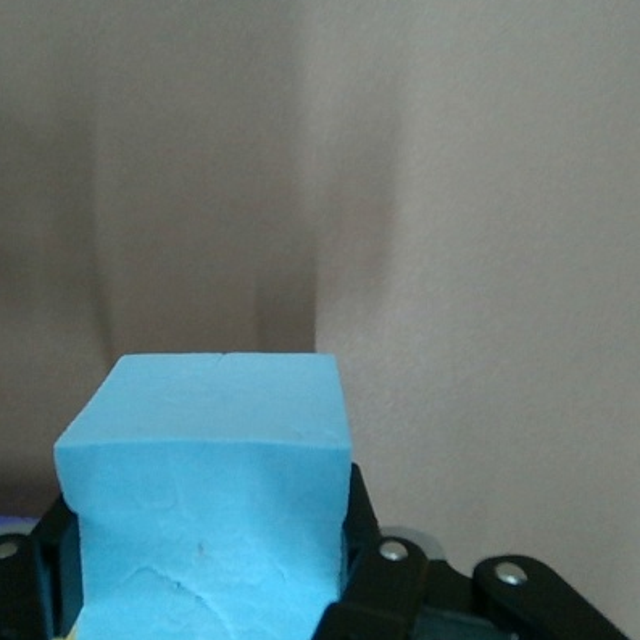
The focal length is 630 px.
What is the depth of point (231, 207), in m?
0.20
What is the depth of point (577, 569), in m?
0.22
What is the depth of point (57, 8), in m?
0.19
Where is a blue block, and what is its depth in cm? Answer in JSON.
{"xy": [205, 461], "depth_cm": 12.5}
